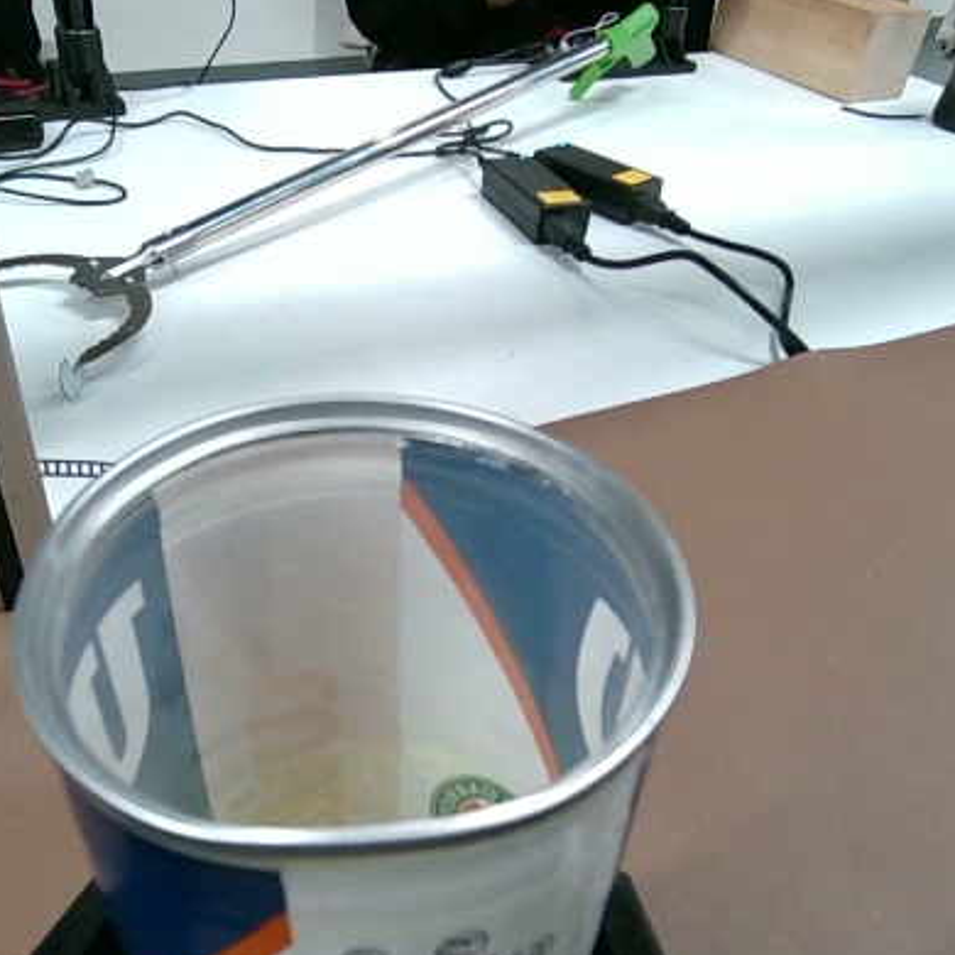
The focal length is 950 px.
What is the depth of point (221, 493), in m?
0.150
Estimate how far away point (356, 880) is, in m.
0.096
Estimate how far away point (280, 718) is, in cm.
17.8
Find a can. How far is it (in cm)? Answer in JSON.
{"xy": [368, 799], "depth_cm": 19.4}
